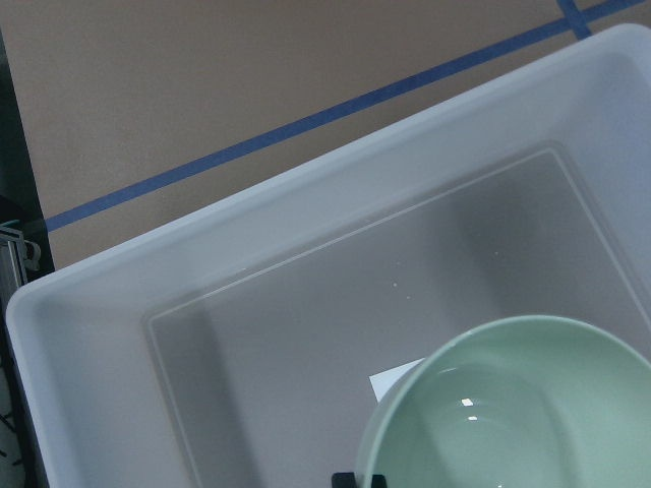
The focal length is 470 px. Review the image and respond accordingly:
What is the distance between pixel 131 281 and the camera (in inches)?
10.37

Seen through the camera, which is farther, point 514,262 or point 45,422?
point 514,262

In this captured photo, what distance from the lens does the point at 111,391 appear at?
0.270m

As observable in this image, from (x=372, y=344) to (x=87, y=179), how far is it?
23.2cm

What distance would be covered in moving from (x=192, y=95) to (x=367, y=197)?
0.156 m

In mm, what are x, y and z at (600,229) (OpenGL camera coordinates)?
(166, 11, -285)

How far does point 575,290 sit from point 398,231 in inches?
4.34

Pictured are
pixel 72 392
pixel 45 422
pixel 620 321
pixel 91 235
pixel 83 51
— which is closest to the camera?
pixel 45 422

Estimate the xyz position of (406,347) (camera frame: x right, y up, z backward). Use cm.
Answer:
(4.9, -6.1, -28.8)

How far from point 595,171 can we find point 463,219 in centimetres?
8.0

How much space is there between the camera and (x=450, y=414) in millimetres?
245

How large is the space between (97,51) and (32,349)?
0.244 meters

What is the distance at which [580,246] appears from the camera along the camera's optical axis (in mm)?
285

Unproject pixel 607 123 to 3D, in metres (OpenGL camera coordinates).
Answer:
(0.149, 0.065, -0.249)

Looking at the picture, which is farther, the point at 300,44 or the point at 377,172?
the point at 300,44

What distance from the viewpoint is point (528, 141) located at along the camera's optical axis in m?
0.289

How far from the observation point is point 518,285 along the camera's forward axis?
0.938 feet

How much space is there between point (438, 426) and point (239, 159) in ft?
0.689

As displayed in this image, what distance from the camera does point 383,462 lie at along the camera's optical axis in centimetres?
22.6

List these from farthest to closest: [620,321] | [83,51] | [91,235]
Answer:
[83,51] → [91,235] → [620,321]

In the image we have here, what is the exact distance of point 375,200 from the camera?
0.956 ft

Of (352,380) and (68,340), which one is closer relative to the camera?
(68,340)

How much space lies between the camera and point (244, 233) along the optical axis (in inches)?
10.12
